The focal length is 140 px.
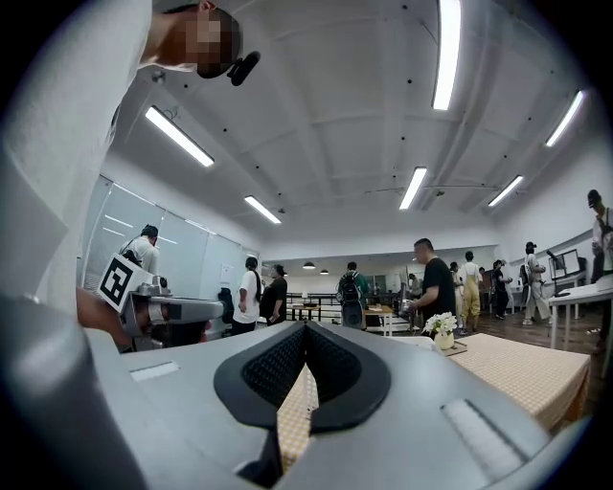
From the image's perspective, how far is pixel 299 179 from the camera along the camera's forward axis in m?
3.283

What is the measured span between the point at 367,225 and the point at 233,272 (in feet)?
12.791

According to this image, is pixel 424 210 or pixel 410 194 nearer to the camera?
pixel 410 194

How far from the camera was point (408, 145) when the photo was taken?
205.0cm

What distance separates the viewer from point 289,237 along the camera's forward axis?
15.292 feet

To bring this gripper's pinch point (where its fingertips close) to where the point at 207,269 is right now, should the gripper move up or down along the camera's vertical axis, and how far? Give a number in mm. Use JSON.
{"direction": "down", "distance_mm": 453}

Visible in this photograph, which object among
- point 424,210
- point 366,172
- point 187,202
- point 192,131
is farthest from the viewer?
point 424,210

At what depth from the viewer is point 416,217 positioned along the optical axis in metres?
3.531

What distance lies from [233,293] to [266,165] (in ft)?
10.367

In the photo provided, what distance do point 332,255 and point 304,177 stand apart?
220.1 centimetres

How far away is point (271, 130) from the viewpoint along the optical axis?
2078mm

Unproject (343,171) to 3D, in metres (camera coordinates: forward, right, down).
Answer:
(2.991, 0.831, -1.681)

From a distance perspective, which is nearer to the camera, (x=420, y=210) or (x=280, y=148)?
(x=280, y=148)

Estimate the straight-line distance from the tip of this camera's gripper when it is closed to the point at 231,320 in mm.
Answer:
3475

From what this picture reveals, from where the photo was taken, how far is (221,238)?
3238mm

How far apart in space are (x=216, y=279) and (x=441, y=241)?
578.9 centimetres

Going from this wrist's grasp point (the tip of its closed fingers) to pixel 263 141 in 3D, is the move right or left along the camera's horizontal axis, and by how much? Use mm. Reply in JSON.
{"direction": "left", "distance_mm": 780}

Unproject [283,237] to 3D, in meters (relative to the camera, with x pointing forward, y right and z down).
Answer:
(4.728, -0.743, -0.279)

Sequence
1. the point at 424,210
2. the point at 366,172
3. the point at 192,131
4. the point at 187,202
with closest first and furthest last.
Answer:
the point at 192,131 < the point at 187,202 < the point at 366,172 < the point at 424,210

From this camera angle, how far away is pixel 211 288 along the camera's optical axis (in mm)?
2769

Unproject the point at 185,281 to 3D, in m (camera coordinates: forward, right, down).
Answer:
(2.272, -2.340, 0.689)

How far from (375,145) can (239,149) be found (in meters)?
2.625

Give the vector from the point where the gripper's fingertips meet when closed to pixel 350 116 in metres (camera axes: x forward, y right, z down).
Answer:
(1.677, 0.699, -2.121)

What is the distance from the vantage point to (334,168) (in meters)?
2.943

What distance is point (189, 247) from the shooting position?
245.3 cm

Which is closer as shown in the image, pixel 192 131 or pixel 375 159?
pixel 192 131

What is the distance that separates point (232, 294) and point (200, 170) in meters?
3.065
